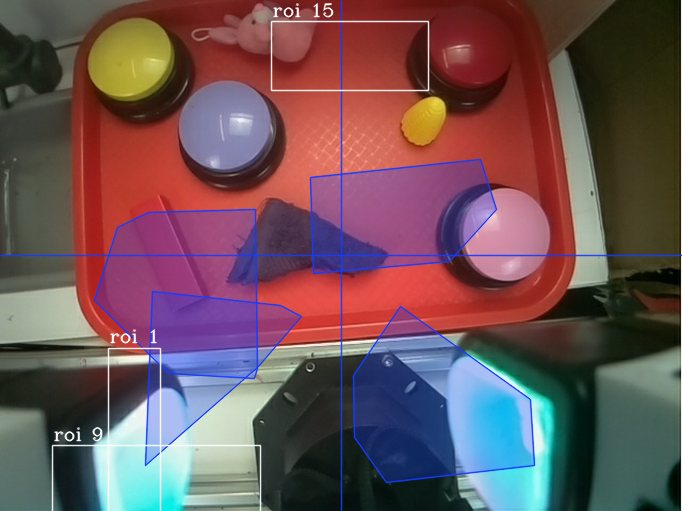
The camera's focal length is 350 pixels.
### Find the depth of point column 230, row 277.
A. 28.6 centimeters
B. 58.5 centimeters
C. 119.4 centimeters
A

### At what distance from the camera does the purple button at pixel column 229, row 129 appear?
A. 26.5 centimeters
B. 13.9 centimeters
A

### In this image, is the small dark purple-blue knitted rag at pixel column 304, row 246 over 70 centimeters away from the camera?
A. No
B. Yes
A

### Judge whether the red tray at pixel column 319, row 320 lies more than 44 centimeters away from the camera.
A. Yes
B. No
B

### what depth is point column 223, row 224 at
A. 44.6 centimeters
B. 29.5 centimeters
B

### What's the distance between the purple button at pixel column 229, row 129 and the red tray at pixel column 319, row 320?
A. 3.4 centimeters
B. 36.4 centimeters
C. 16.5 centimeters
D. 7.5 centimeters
C

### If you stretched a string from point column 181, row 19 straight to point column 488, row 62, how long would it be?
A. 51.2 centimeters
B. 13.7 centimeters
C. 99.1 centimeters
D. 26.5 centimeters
D

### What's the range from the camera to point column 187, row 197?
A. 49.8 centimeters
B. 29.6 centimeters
B

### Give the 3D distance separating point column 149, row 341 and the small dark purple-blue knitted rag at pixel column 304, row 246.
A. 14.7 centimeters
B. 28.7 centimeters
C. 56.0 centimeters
A

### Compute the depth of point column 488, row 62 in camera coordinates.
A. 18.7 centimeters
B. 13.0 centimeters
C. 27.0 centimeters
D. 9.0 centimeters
C

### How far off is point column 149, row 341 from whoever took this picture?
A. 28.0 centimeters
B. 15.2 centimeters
A

